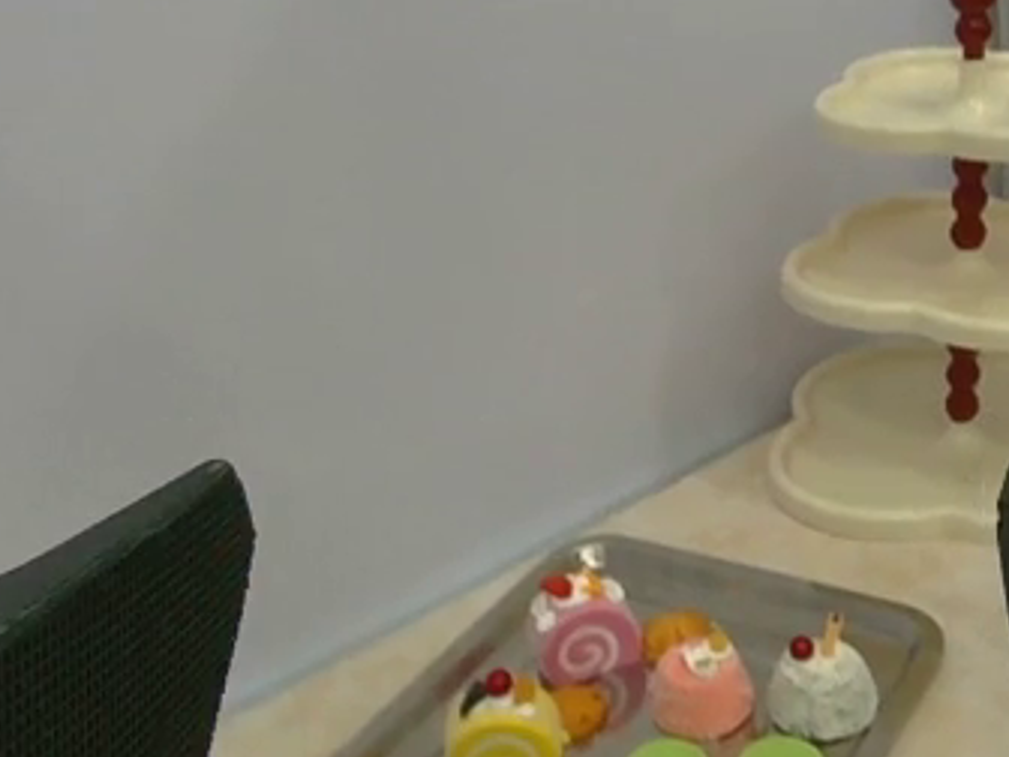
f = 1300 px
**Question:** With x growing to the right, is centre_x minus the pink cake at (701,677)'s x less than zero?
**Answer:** yes

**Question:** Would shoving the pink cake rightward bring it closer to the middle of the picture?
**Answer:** no

